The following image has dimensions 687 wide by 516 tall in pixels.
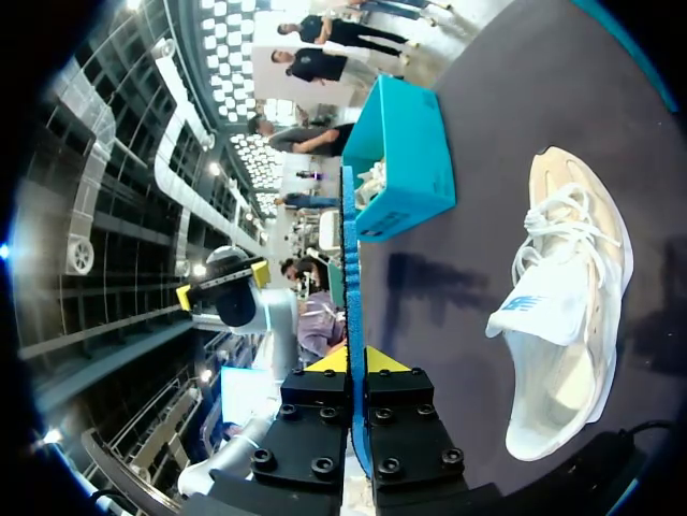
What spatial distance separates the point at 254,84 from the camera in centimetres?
380.2

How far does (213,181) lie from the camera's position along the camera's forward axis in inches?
219.65

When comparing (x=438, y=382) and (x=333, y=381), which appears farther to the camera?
(x=438, y=382)

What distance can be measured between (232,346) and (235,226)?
157.84 inches

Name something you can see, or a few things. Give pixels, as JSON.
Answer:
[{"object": "shoe", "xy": [568, 300]}, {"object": "insole", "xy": [348, 269]}]

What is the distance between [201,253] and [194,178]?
2.176 meters

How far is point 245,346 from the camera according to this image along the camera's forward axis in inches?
250.02

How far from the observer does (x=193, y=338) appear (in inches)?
208.84

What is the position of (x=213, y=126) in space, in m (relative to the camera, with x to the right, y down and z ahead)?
(-4.485, -4.255, 4.936)

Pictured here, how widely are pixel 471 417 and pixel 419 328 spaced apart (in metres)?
0.233

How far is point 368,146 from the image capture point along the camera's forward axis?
647mm

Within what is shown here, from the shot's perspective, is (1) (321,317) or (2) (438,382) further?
(1) (321,317)

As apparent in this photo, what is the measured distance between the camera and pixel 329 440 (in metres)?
0.054

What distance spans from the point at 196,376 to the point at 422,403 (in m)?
7.716

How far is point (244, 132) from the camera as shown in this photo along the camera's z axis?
18.171ft

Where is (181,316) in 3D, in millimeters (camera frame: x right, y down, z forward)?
(-4894, 1452, 4744)

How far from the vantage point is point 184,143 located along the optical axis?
3.929 metres

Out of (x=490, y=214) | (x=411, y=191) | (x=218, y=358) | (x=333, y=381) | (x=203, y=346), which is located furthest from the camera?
(x=218, y=358)
